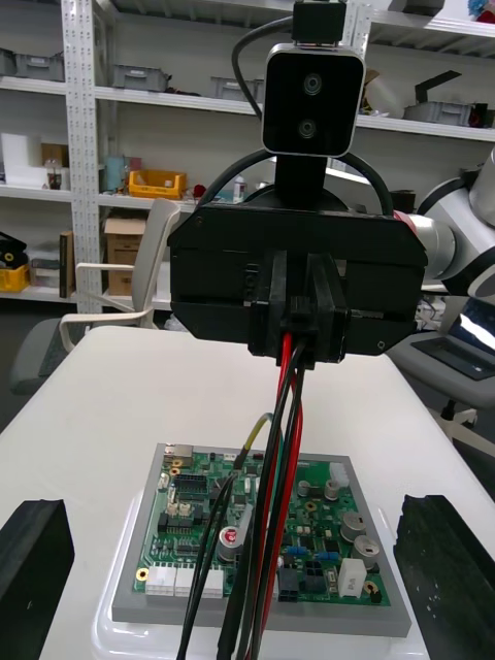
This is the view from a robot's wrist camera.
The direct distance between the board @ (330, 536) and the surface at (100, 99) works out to 2.58 m.
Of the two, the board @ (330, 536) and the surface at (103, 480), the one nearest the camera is the board @ (330, 536).
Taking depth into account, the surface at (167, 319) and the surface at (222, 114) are 1.39 m apart.
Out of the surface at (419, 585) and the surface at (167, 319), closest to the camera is the surface at (419, 585).
